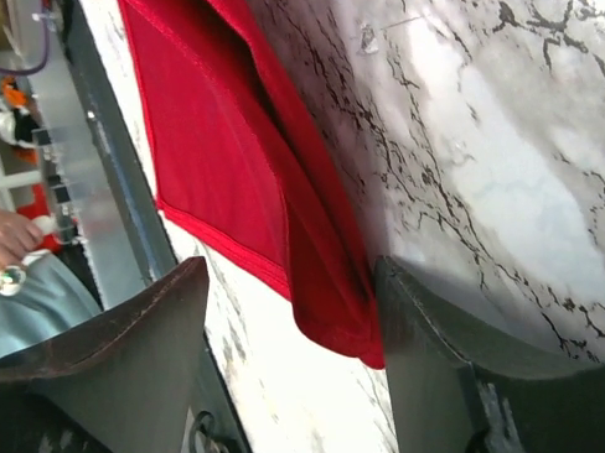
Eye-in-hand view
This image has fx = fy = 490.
Prompt: Looking at this photo, is the spot at x=294, y=124 or the spot at x=517, y=131 farther from where the picture was taken?
Response: the spot at x=294, y=124

Prompt: Judging by depth only, is the spot at x=155, y=366 nearer to the viewer than the spot at x=314, y=301?
Response: yes

Prompt: Need the farther of the spot at x=40, y=253 and the spot at x=371, y=284 from the camera.
Response: the spot at x=40, y=253

Prompt: Work out how far the spot at x=40, y=313 is from the spot at x=517, y=131. [millimetres]
Response: 1154 millimetres

Prompt: I want to know how far the spot at x=40, y=253 is from the spot at x=155, y=366. [millimetres]
Response: 1130 millimetres

Prompt: What distance is the spot at x=40, y=313 from the camera at, in millimetres?
Response: 1058 millimetres

